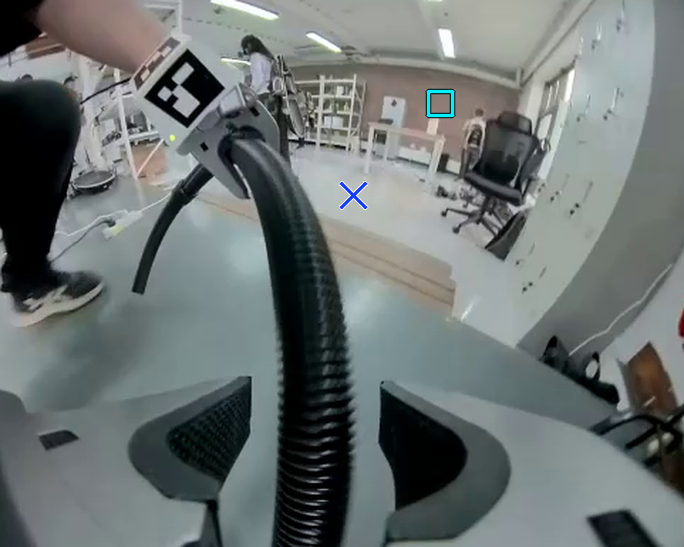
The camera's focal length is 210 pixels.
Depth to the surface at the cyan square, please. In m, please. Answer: 3.98 m
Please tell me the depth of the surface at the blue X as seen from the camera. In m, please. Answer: 2.28 m
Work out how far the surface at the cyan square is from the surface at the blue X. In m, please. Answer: 4.04 m
